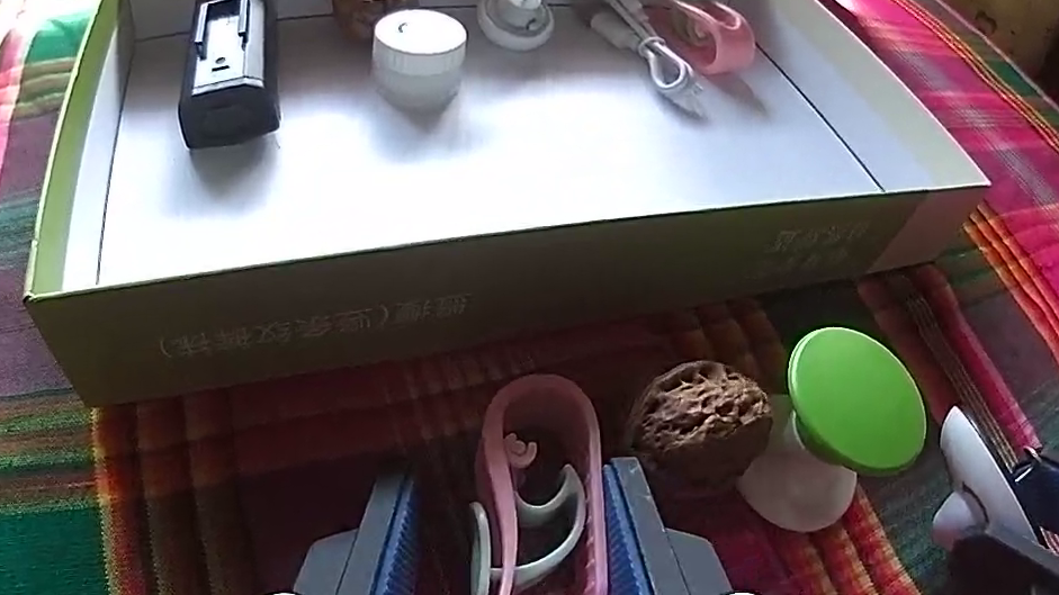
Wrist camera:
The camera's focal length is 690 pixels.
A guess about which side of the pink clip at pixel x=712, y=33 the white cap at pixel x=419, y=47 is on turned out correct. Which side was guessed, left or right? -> left
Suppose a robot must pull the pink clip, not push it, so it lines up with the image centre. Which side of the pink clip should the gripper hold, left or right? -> left
